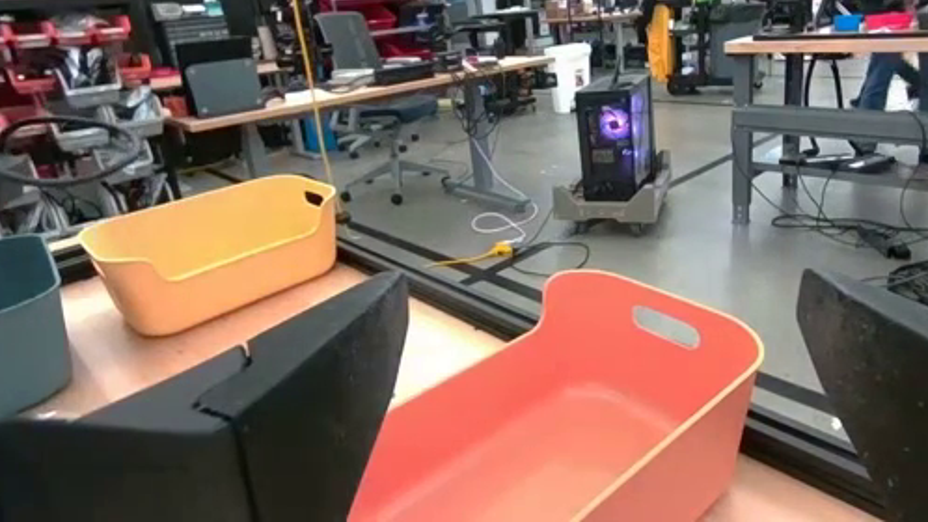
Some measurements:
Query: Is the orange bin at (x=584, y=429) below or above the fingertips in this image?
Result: below
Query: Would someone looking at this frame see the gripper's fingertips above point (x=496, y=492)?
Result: yes
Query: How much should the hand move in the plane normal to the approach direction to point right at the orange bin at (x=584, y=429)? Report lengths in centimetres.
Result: 1.3 to the right and 19.7 down
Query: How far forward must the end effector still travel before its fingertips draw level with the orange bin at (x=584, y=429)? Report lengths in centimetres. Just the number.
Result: 18.3
